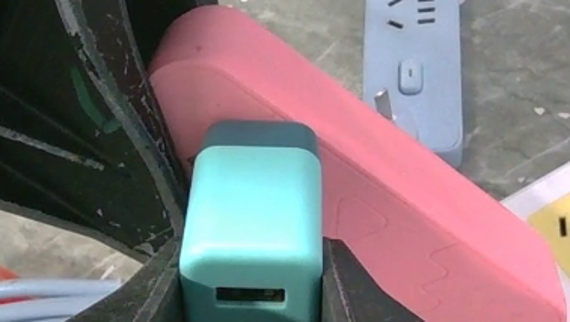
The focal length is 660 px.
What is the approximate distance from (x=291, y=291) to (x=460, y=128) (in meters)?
0.179

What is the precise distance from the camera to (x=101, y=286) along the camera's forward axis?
0.248 metres

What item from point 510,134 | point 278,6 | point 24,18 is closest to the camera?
point 24,18

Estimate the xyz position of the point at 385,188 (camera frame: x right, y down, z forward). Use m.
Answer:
(0.024, 0.007, 0.158)

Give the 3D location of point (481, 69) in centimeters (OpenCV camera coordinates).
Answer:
(9.5, -4.4, 31.7)

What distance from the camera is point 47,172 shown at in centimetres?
15.8

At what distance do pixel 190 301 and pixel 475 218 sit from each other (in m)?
0.087

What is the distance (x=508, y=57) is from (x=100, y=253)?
0.223m

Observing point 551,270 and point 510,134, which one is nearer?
point 551,270

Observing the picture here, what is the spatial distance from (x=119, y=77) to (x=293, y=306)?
58mm

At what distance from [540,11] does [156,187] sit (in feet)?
0.796

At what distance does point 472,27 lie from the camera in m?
0.328

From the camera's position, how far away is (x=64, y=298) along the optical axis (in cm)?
24.3

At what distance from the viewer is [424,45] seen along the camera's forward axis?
29.9cm

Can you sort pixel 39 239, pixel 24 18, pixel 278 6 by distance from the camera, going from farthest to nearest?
1. pixel 278 6
2. pixel 39 239
3. pixel 24 18

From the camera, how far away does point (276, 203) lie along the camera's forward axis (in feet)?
0.405

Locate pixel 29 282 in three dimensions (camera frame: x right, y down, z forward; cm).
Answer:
(-9.7, 4.6, 24.8)

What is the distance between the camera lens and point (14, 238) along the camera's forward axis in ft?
1.141

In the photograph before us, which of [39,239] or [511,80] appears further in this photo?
[39,239]

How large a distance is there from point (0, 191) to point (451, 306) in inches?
4.72

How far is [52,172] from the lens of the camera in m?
0.158

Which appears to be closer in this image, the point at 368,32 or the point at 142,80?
the point at 142,80

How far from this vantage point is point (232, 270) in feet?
0.378
